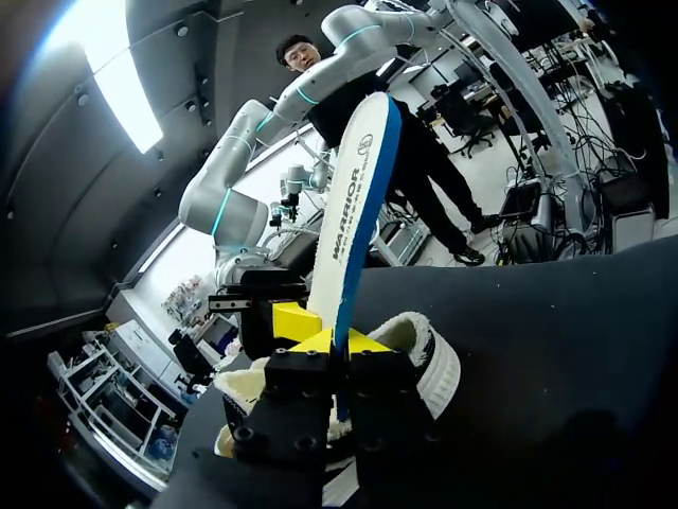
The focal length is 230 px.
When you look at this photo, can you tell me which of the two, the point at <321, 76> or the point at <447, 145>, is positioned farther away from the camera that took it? the point at <447, 145>
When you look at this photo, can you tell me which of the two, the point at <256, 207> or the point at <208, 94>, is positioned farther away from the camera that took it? the point at <208, 94>
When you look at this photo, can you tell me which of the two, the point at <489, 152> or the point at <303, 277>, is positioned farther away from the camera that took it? the point at <489, 152>
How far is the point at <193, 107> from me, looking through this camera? about 2.23 m
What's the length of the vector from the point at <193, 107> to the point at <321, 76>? about 3.21 m
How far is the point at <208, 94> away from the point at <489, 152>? about 3.91 m
